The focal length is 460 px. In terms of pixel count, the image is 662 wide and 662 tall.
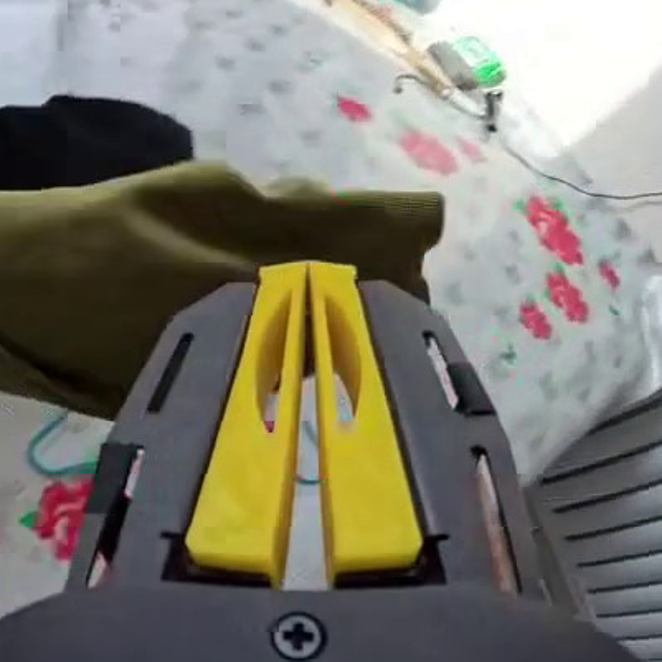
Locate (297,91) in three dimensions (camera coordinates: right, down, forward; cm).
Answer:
(-5.7, -46.0, 81.6)

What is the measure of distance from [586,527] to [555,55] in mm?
1496

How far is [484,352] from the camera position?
0.739 meters

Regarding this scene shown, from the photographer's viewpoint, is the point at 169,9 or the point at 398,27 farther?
the point at 398,27

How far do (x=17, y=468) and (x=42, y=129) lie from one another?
1.240 ft

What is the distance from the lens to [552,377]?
2.629 ft

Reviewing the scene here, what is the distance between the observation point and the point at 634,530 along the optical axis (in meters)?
1.277

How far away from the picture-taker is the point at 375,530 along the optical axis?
66 millimetres

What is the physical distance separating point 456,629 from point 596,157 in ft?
4.701

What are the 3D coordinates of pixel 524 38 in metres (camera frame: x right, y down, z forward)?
(0.607, -0.851, 1.157)

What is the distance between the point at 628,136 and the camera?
1.061 meters

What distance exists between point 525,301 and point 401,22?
0.942 metres

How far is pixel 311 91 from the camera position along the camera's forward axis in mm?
836

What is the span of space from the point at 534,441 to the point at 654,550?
41.57 inches

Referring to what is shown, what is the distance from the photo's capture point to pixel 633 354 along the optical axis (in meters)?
0.991

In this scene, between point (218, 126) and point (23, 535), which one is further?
point (218, 126)

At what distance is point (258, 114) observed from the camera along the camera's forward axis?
2.402ft

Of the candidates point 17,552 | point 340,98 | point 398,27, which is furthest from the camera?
point 398,27

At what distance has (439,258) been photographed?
2.572 feet

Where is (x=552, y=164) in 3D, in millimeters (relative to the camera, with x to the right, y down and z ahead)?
(642, -455, 1191)

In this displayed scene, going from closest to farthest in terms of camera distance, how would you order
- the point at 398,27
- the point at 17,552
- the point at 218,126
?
1. the point at 17,552
2. the point at 218,126
3. the point at 398,27

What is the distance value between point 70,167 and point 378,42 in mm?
978

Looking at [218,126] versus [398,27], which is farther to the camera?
[398,27]
